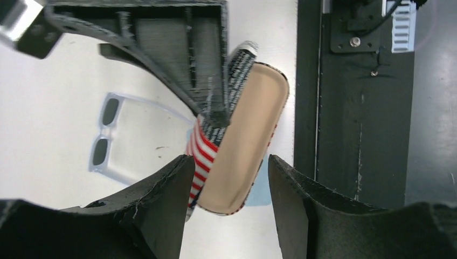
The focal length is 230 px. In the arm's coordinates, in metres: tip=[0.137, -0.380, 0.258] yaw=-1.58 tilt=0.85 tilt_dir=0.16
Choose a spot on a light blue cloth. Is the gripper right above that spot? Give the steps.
Light blue cloth: pixel (259, 198)
Spot straight below the gripper: (248, 151)
Error right in the image ≈ -0.003 m
Error up in the image ≈ -0.095 m
Image right, in the arm's axes = (cos(yaw), sin(yaw)) = (cos(-1.58), sin(-1.58)) = (-0.009, -1.000)
Image up, in the arm's axes = (-sin(yaw), cos(yaw)) = (1.000, -0.009)
Move = error right · image right + error up · image up = -0.003 · (-0.009, -1.000) + (-0.095) · (1.000, -0.009) = (-0.095, 0.004) m
New position = tip + move = (0.137, -0.380) + (-0.095, 0.004) = (0.042, -0.376) m
Distance to move = √((-0.095)² + 0.004²) = 0.095 m
Lined up (within 0.02 m)? 0.095 ≥ 0.02, so no
